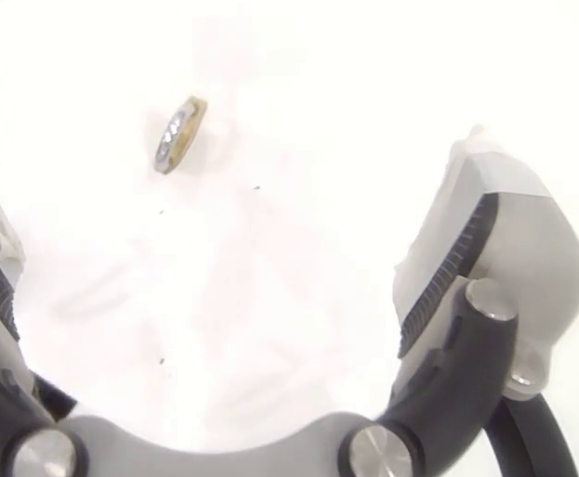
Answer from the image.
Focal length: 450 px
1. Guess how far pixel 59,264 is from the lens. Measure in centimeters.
27.2
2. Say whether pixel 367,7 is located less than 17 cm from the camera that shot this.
no
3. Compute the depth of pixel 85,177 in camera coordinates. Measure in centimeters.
25.9
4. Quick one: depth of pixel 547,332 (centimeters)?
8.4
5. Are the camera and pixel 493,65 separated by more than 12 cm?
yes
